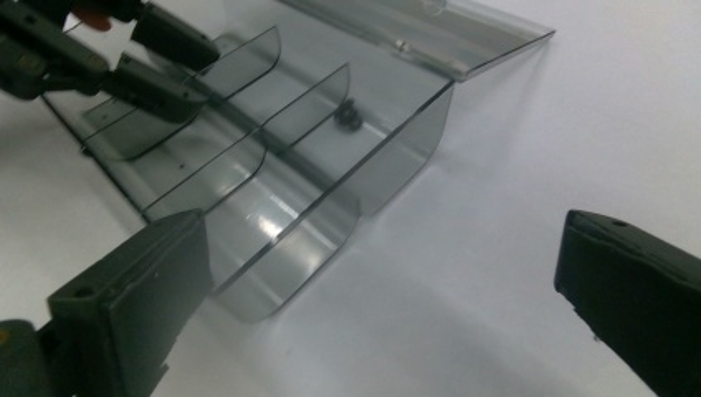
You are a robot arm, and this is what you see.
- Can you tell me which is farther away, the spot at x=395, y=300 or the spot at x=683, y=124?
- The spot at x=683, y=124.
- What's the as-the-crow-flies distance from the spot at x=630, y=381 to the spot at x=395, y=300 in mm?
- 84 millimeters.
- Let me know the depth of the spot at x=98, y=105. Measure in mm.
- 220 millimeters.
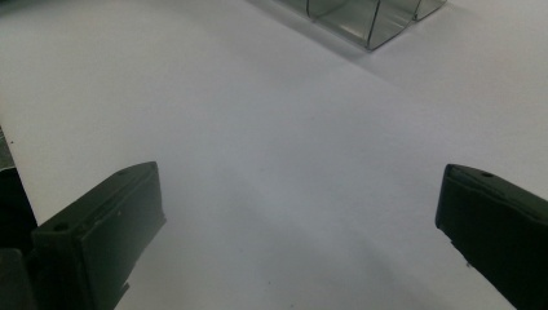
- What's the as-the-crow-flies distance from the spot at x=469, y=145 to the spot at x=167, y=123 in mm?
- 183 millimeters.
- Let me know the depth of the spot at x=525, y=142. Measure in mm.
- 161 millimeters.
